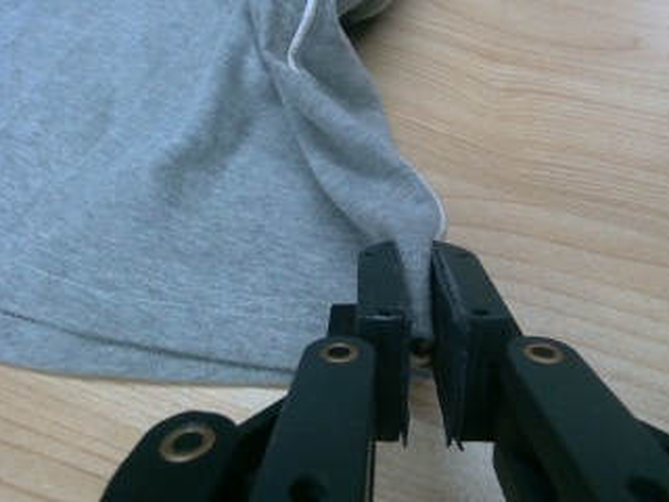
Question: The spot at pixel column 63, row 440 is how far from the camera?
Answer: 4.8 inches

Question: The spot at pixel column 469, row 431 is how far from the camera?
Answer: 3.1 inches

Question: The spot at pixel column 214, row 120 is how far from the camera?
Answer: 6.5 inches

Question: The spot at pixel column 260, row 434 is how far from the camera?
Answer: 2.5 inches

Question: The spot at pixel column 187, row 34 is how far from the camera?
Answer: 7.5 inches

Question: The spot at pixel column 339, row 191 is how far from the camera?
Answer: 5.4 inches

